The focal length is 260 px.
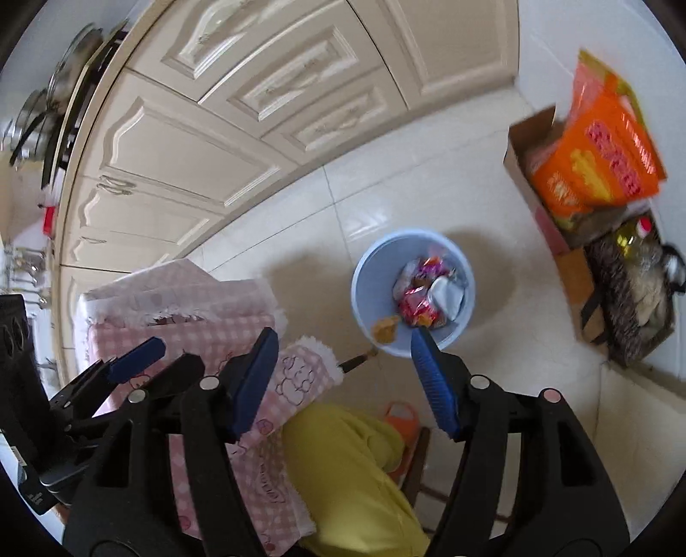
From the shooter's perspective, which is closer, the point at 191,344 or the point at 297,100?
the point at 191,344

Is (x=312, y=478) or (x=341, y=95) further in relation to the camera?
(x=341, y=95)

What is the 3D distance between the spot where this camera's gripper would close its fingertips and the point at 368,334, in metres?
0.399

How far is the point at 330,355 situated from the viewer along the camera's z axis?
0.444 m

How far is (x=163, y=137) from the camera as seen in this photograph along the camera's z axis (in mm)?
519

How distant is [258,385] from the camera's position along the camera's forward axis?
0.086 meters

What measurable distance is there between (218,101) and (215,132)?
0.110m

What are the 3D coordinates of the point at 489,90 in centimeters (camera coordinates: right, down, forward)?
(48.5, -58.4, 65.1)

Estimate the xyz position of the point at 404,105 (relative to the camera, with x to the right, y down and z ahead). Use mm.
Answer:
(179, -476, 681)

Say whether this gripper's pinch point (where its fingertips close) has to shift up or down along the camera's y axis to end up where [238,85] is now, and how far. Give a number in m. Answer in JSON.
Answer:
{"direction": "up", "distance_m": 0.445}

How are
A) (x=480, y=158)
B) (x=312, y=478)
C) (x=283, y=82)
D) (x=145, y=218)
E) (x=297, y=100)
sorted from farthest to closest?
1. (x=145, y=218)
2. (x=480, y=158)
3. (x=297, y=100)
4. (x=283, y=82)
5. (x=312, y=478)

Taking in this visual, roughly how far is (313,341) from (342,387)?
0.466 metres

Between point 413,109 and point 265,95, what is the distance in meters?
0.456

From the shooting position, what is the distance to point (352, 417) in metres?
0.402

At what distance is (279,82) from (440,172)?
1.725 feet

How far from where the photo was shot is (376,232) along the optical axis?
0.818 meters

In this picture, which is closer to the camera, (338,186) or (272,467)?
(272,467)

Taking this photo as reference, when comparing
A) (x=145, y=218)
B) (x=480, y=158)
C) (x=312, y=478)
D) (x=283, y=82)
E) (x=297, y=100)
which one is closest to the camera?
(x=312, y=478)

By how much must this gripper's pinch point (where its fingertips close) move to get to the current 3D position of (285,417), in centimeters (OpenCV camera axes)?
(-8.1, 17.0, 17.9)

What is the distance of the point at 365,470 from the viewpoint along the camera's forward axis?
0.297 metres

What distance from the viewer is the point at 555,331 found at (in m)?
0.547

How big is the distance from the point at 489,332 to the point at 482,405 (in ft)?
2.272

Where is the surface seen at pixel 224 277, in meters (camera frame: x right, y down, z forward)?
(-0.553, 0.061, 1.122)

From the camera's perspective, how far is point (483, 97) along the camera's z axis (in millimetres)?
676

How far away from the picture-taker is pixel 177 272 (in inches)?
18.38

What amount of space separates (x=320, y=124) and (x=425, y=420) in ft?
3.082

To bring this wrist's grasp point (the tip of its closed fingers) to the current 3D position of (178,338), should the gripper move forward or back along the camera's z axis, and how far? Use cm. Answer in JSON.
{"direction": "forward", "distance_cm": 15.8}
